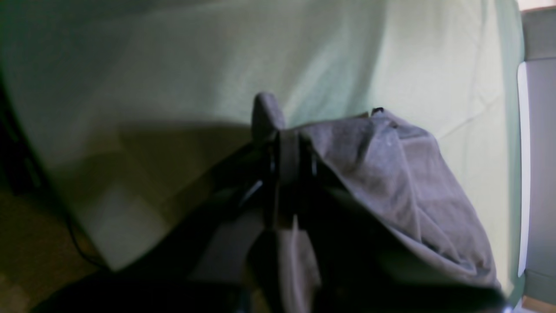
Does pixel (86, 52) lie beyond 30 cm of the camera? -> no
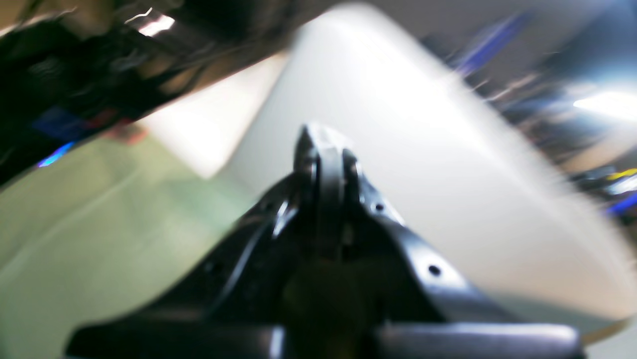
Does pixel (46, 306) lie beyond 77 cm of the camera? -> no
